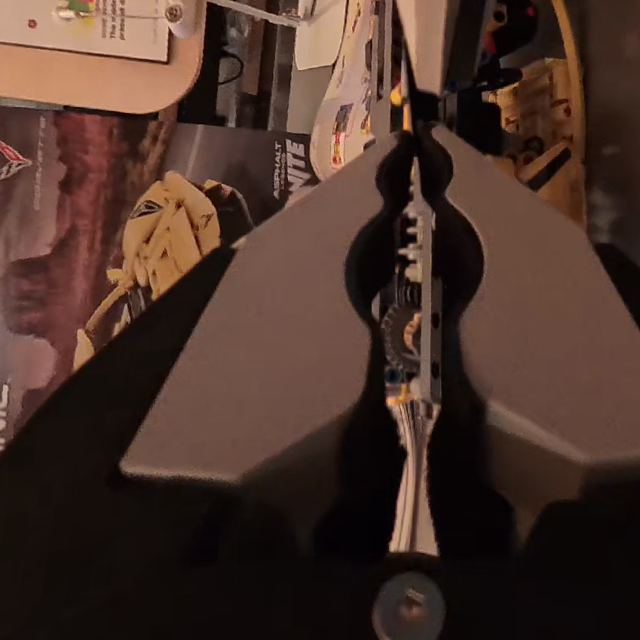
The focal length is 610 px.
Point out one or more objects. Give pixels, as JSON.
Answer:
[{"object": "yellow model", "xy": [543, 139]}]

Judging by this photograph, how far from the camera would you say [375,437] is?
7.9 cm

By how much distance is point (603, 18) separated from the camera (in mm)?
196

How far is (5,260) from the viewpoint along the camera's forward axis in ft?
1.647

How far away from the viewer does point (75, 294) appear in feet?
1.693

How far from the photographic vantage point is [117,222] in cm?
51.2

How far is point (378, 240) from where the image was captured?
0.325 ft

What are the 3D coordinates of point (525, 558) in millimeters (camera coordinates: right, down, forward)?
(20, 21, 60)

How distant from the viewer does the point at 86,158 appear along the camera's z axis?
19.60 inches

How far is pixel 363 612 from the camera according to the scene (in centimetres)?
5.6
